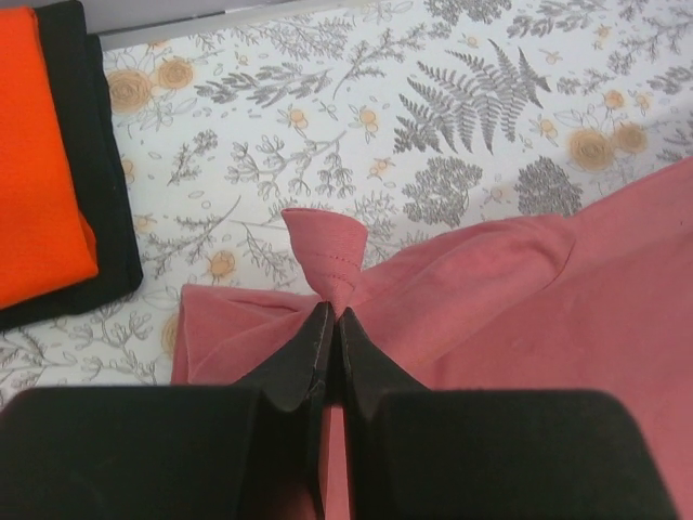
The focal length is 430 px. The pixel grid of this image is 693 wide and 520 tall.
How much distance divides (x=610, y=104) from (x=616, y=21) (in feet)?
0.297

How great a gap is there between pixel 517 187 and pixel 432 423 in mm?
351

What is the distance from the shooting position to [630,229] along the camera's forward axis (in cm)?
32.2

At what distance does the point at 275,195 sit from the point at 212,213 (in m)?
0.049

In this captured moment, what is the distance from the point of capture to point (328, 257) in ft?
0.481

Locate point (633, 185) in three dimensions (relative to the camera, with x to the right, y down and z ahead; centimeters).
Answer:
(22.7, -6.0, 32.2)

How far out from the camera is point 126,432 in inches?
1.24

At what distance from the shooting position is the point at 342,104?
13.69 inches

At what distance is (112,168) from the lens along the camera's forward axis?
0.993ft

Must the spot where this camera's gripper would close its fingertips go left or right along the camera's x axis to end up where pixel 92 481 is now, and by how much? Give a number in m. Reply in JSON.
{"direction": "left", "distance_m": 0.016}

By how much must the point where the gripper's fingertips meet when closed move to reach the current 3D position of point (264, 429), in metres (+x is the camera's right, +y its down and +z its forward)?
(-0.005, -0.004, -0.113)

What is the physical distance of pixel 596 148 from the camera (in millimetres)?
360

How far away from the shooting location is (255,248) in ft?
1.034

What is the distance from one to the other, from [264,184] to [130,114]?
12.0 centimetres

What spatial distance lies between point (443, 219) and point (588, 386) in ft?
0.532

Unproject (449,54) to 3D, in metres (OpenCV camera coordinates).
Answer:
(0.098, -0.182, 0.368)

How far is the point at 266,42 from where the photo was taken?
1.163ft

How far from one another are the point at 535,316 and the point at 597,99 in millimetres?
210

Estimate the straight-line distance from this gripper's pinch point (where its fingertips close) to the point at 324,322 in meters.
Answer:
0.027

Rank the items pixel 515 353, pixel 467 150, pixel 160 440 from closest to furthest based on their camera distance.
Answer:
pixel 160 440 < pixel 515 353 < pixel 467 150

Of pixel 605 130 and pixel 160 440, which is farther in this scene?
pixel 605 130

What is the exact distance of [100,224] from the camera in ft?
0.938

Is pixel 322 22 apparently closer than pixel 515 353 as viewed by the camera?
No

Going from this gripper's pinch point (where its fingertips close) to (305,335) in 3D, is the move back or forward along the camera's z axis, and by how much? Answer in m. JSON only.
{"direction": "back", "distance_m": 0.038}

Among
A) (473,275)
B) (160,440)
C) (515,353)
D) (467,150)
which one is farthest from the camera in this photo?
(467,150)

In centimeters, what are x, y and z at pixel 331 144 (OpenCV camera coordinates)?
(-0.5, -9.5, 33.9)
